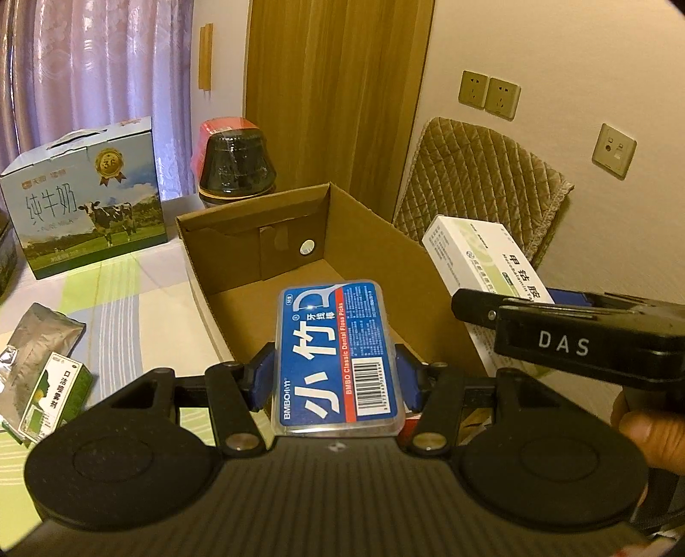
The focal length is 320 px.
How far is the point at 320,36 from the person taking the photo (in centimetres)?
55.9

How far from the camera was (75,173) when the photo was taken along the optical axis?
1.093 ft

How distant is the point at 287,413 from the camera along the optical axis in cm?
11.8

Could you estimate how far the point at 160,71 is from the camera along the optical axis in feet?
3.155

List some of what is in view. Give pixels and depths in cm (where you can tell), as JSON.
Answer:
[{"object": "silver foil pouch", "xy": [38, 342]}, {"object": "open cardboard box", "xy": [256, 226], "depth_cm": 39.1}, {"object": "small green box", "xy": [56, 393]}, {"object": "black jar", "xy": [235, 163], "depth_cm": 43.6}, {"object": "striped tablecloth", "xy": [128, 309], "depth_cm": 37.3}, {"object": "milk carton", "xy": [86, 197], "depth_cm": 36.4}]

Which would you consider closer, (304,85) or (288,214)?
(288,214)

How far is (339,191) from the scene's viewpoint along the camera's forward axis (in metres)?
0.411

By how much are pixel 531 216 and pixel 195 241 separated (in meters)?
0.617

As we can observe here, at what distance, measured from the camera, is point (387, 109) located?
2.550 ft

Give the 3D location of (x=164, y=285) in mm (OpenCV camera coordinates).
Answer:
(-251, 17, 418)

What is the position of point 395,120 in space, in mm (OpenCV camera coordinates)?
(164, -428, 819)

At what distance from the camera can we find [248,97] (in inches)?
22.52

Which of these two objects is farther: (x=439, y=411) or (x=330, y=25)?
(x=330, y=25)

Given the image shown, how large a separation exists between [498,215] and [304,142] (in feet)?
1.563

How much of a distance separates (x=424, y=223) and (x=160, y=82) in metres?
1.161

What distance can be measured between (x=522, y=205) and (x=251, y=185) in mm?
535

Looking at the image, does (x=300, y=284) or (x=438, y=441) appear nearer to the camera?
(x=438, y=441)

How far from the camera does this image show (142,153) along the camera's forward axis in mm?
383
